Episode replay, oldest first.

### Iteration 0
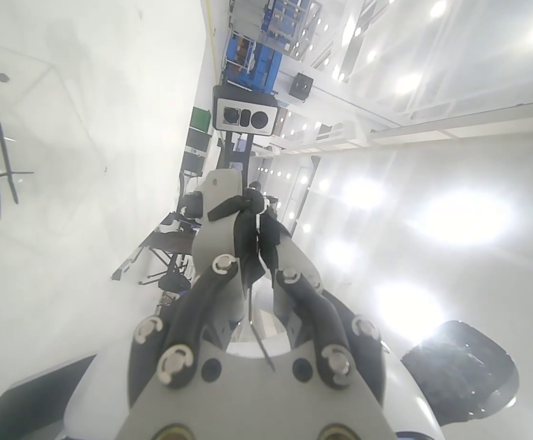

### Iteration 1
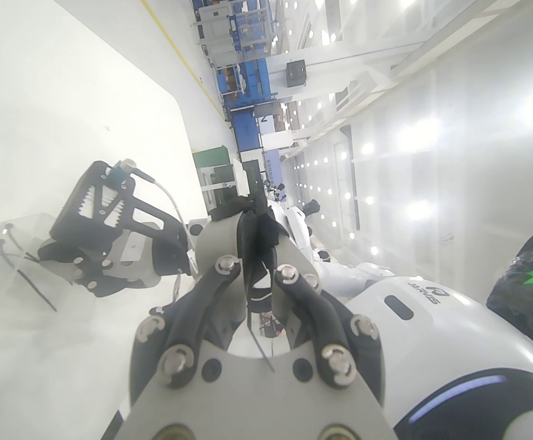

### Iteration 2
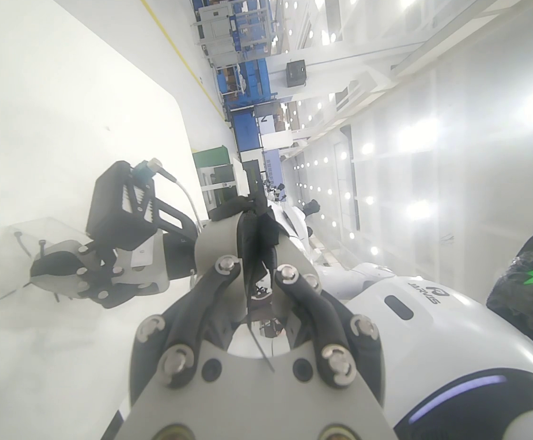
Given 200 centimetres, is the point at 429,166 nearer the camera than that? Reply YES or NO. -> NO
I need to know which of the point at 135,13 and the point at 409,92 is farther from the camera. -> The point at 409,92
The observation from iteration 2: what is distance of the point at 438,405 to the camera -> Approximately 30 centimetres
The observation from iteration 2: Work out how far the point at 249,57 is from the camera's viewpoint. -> Approximately 441 centimetres
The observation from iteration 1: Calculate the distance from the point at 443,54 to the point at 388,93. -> Approximately 107 centimetres
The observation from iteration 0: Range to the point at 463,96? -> Approximately 367 centimetres
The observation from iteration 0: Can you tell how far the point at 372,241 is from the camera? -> Approximately 476 centimetres
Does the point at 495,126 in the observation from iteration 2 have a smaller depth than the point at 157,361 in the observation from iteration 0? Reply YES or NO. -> NO
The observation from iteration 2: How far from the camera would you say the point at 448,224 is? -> Approximately 412 centimetres
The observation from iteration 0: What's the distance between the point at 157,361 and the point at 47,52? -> Approximately 24 centimetres
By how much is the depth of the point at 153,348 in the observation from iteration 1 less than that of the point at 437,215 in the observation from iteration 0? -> 386 centimetres
